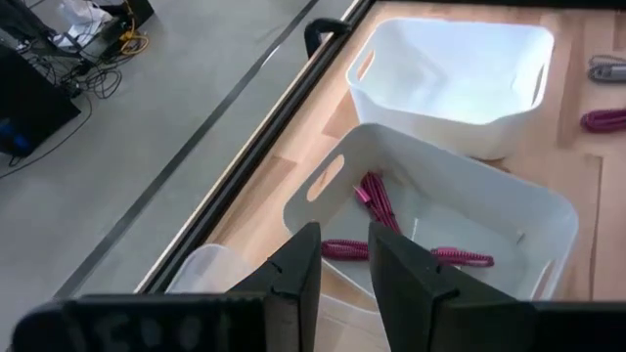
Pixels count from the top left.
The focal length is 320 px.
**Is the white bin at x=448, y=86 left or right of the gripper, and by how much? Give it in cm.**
17.1 centimeters right

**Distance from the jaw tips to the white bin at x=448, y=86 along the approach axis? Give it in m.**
Approximately 0.355 meters

